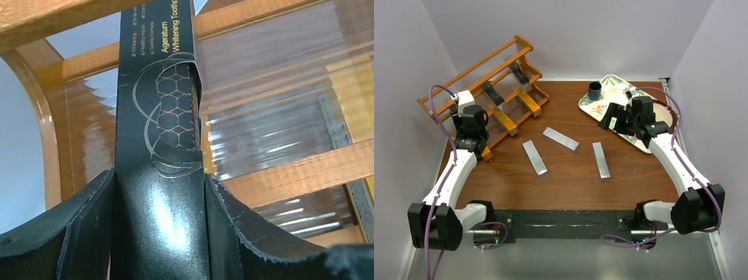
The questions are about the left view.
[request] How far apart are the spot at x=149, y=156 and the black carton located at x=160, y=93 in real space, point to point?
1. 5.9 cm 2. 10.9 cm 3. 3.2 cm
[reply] 3
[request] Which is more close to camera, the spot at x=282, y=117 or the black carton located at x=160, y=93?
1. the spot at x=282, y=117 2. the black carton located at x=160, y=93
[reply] 2
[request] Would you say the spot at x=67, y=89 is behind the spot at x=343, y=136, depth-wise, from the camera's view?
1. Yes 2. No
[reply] 1
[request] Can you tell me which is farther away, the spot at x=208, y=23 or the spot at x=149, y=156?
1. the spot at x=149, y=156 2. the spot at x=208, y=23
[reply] 2
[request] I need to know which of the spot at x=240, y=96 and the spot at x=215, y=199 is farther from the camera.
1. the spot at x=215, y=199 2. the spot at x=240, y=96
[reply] 2
